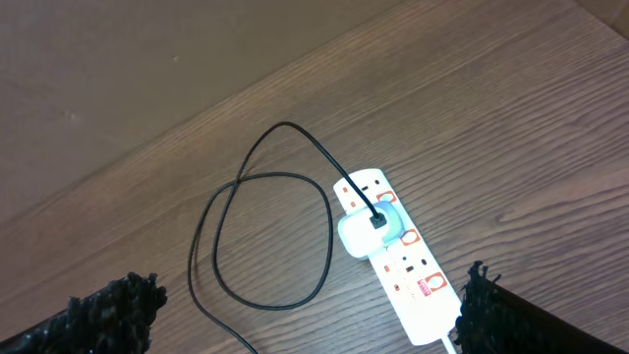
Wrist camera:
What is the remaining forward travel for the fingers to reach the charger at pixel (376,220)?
221 mm.
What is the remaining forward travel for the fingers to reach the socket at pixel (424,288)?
188 mm.
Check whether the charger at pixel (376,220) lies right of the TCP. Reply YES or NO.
YES.
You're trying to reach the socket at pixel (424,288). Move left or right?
Right.
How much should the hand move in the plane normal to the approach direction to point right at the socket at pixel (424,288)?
Right: 119 mm / down: 179 mm.
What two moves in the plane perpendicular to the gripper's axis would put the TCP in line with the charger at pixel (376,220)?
Right: 69 mm / down: 115 mm.
